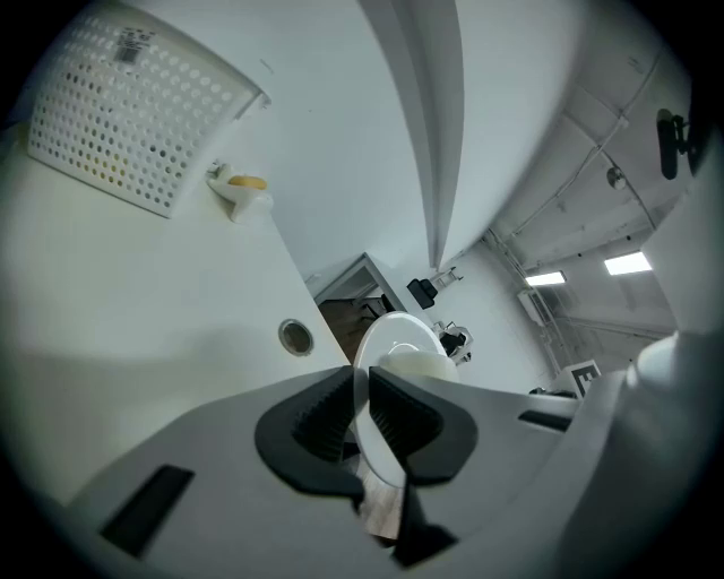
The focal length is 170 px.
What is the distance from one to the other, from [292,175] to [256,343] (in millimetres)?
542

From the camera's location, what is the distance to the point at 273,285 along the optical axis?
11.18 inches

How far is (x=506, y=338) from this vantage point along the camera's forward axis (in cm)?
354.8

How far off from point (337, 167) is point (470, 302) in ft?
15.415

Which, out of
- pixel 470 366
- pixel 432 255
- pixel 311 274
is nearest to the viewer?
pixel 311 274

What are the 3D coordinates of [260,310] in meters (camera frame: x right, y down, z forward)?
(-0.147, 0.039, 0.228)

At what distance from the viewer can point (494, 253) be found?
3.915m

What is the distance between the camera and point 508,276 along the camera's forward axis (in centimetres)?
373.0

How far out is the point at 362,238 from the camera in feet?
3.660

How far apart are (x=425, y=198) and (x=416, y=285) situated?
169.4 cm

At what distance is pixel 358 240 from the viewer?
1.107 m

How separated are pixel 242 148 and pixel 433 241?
2.283 metres

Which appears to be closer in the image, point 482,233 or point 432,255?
point 432,255

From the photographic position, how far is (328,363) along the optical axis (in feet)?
0.886

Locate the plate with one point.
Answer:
(396, 334)

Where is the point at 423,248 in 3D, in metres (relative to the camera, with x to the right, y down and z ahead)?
(0.843, -0.483, 2.198)

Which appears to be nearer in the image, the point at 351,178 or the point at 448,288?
the point at 351,178

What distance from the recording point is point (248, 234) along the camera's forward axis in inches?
11.88
